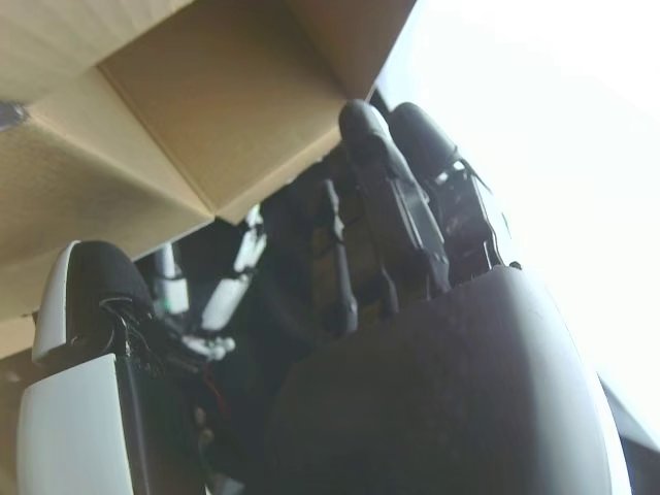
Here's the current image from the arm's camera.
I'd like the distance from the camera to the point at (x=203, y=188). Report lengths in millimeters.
Approximately 228 mm.
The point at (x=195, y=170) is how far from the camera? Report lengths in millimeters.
About 227 mm.
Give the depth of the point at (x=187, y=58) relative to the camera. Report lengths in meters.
Close to 0.23 m.
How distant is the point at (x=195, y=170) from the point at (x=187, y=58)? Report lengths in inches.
Around 3 in, point to point.
